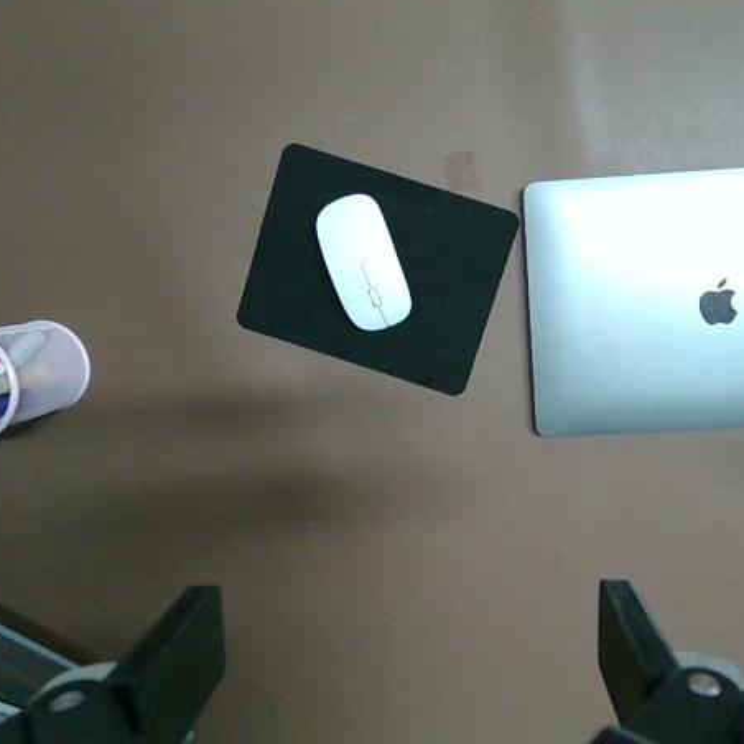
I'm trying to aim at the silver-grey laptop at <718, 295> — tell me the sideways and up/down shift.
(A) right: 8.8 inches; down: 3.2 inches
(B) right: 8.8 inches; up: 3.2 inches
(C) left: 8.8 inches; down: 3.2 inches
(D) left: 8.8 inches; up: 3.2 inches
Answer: B
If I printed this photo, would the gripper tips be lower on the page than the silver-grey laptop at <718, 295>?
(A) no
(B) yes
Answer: B
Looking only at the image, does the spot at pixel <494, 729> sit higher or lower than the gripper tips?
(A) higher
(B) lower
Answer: B
